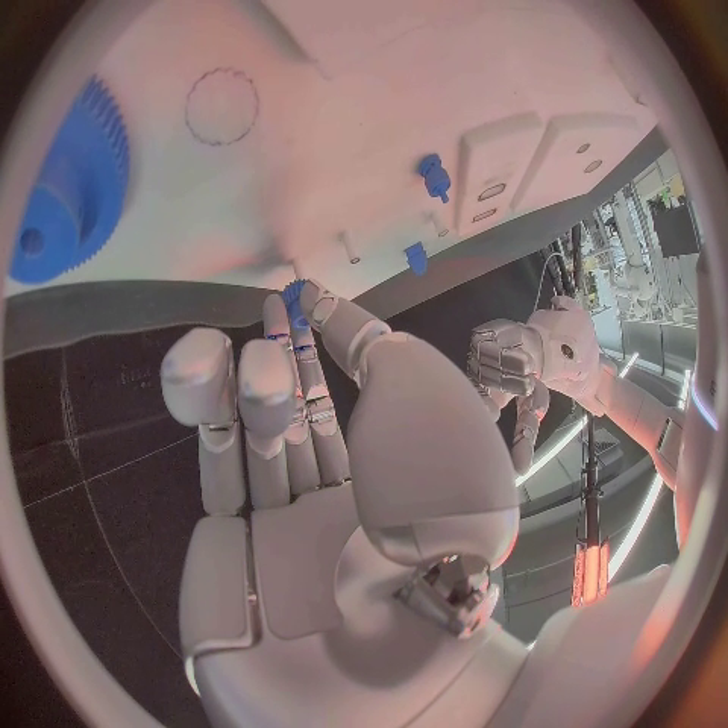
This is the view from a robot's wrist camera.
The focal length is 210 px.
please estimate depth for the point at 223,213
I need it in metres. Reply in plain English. Seen from the camera, the point at 223,213 lies at a depth of 0.07 m.
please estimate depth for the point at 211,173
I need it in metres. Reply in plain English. Seen from the camera, the point at 211,173 lies at a depth of 0.05 m.
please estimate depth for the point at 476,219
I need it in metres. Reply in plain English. Seen from the camera, the point at 476,219 lies at a depth of 0.15 m.
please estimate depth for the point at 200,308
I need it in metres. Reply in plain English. Seen from the camera, the point at 200,308 lies at a depth of 0.14 m.
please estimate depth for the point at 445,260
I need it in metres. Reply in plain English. Seen from the camera, the point at 445,260 lies at a depth of 0.28 m.
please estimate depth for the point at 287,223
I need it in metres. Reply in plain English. Seen from the camera, the point at 287,223 lies at a depth of 0.10 m.
